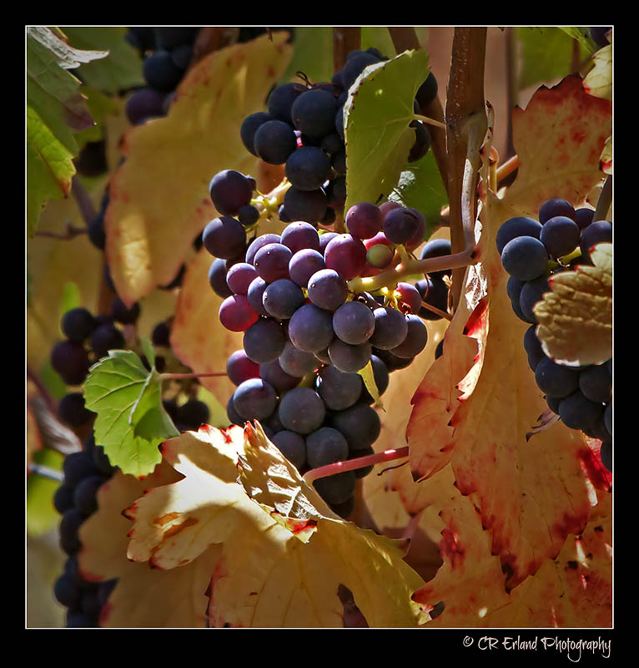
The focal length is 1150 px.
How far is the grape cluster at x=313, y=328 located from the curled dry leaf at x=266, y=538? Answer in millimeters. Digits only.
76
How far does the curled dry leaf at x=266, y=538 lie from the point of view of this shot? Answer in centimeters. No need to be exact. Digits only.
34
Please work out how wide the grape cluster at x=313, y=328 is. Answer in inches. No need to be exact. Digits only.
2
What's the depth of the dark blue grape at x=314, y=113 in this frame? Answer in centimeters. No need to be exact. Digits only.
33
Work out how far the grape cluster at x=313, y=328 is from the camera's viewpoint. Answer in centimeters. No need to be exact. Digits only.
30
